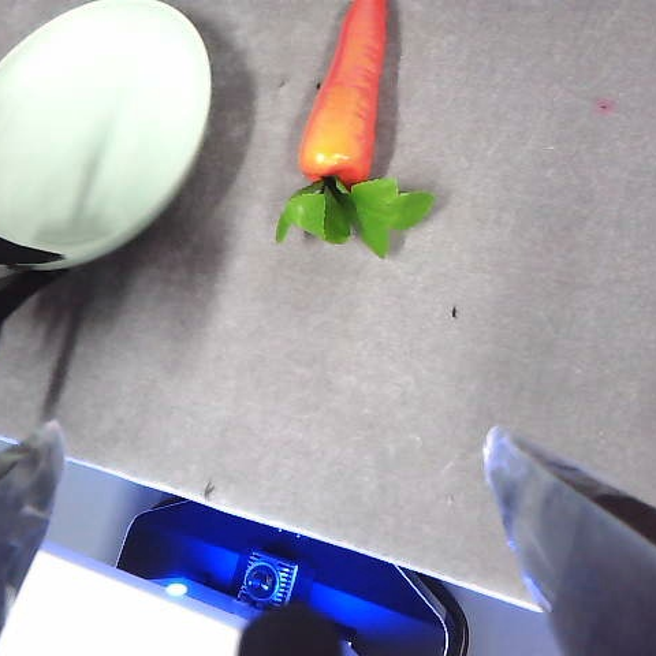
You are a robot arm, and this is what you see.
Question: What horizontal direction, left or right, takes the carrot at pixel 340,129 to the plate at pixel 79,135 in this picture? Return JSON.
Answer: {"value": "left"}

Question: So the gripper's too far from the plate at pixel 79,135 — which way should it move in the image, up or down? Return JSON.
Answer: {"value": "up"}

